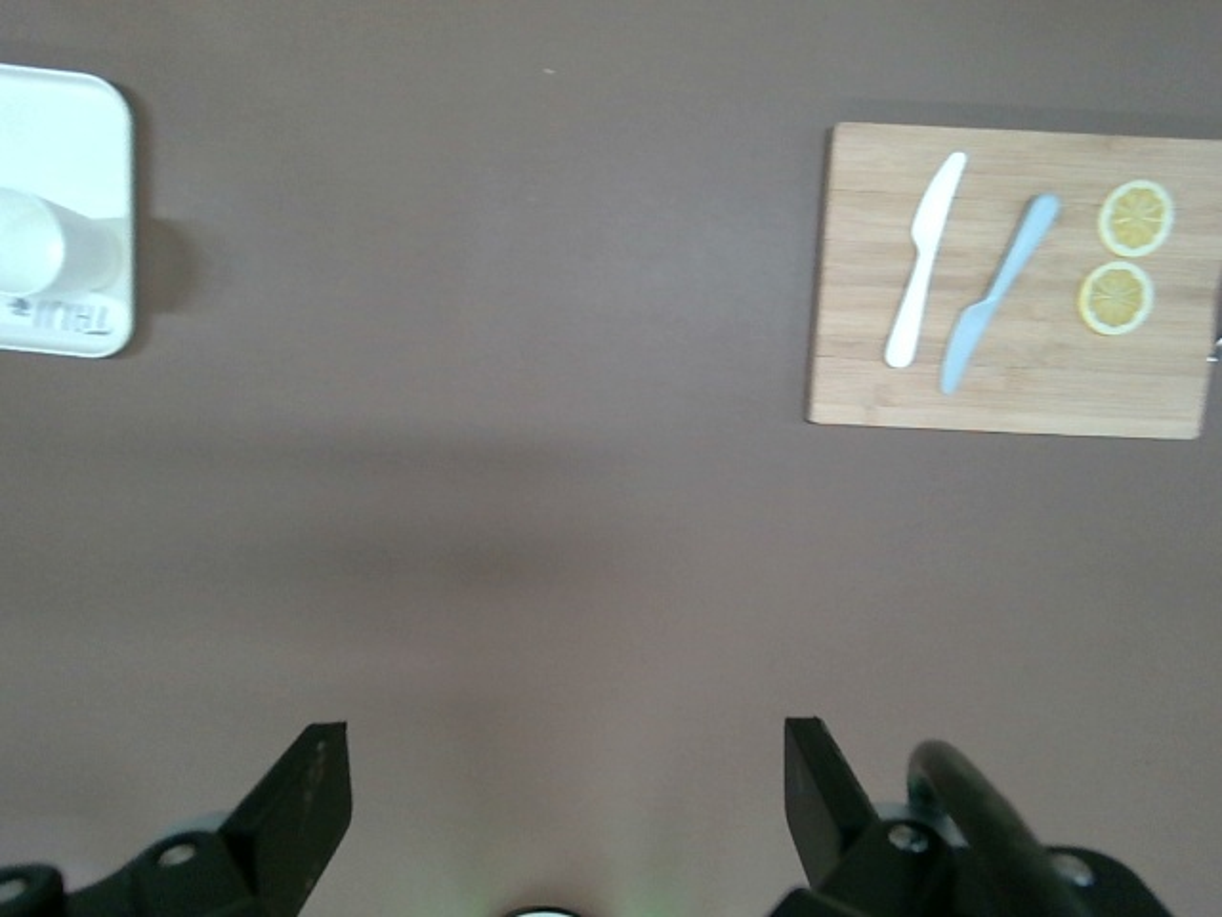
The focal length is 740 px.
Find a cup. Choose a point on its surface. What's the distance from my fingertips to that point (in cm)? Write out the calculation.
Where the fingertips would meet: at (566, 730), depth: about 16.4 cm
Cup: at (58, 253), depth: about 52.2 cm
Forward = object depth - fingertip depth = 52.2 - 16.4 = 35.8 cm
Right of the fingertips: about -38.7 cm
Down from the fingertips: about -20.8 cm
Straight-line distance = sqrt(forward^2 + right^2 + down^2) = sqrt(35.8^2 + (-38.7)^2 + (-20.8)^2) = 56.7 cm
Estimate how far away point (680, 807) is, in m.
0.685
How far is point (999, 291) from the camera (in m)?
0.598
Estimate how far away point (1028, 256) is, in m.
0.594
